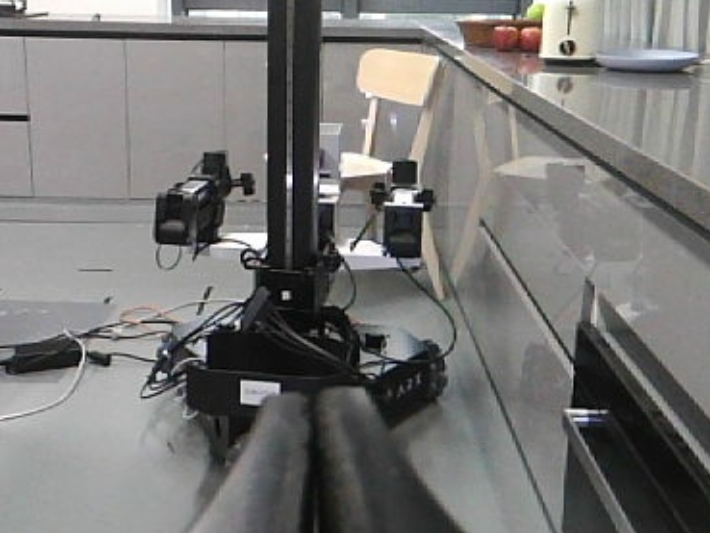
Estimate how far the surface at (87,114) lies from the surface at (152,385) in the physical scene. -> Around 2.04 meters.
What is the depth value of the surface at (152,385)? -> Around 2.31 meters.
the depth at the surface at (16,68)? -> Around 3.92 meters.
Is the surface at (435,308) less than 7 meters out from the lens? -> Yes.
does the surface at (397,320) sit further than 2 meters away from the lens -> Yes.
